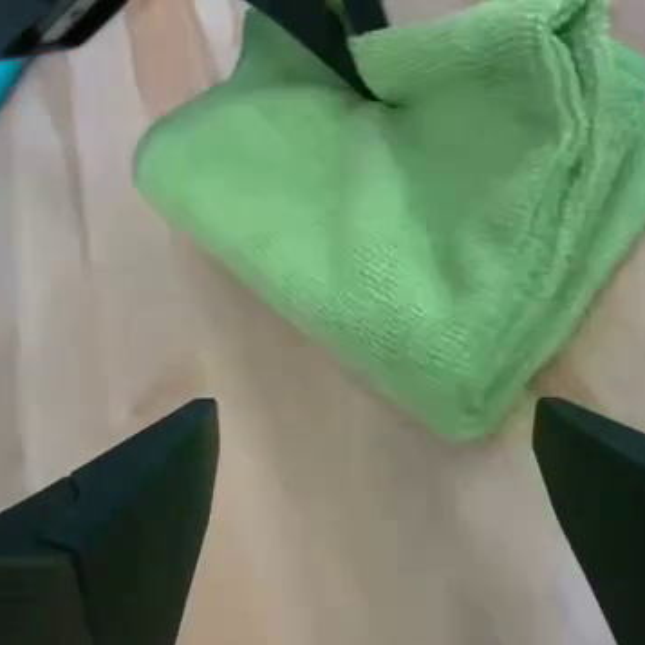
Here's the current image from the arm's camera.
<question>Should the operator aim the camera further right or left to push the green towel near (439, 255) out of the frame sooner?</question>
<answer>Left.</answer>
<question>Swinging the camera left or right would put the green towel near (439, 255) farther from the centre of view. Which is it?</question>
<answer>Left.</answer>
